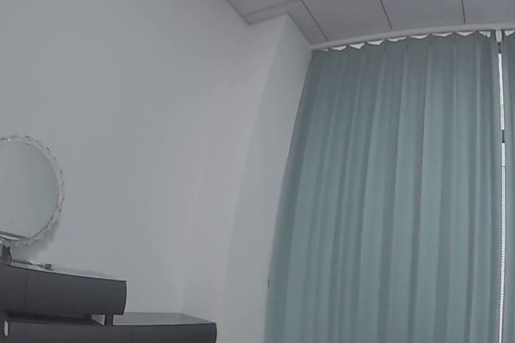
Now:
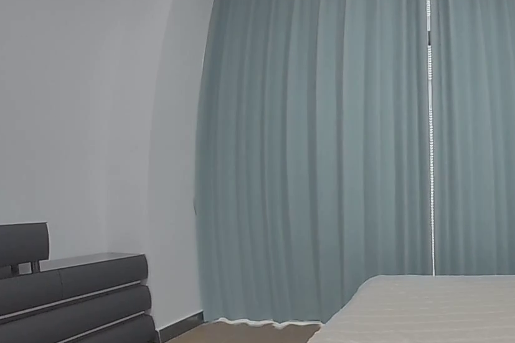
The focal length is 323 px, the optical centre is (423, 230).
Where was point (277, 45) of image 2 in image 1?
[359, 138]
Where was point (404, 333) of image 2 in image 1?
out of view
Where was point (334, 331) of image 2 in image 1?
out of view
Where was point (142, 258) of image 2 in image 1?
[213, 326]
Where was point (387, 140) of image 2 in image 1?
[460, 238]
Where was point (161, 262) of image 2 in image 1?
[228, 334]
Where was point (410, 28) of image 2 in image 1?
[484, 128]
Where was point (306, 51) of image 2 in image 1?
[386, 146]
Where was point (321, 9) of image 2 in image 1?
[401, 106]
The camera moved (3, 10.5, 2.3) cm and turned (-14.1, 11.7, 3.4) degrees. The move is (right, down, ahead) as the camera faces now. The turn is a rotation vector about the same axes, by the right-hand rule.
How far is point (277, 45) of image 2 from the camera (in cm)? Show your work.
Same point in image 1: (359, 138)
Lens distortion: too large to triangulate
Depth by eye ~ 193.2 cm
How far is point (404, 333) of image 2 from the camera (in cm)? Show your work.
Same point in image 1: out of view, so can't triangulate
Depth by eye ~ 86.1 cm
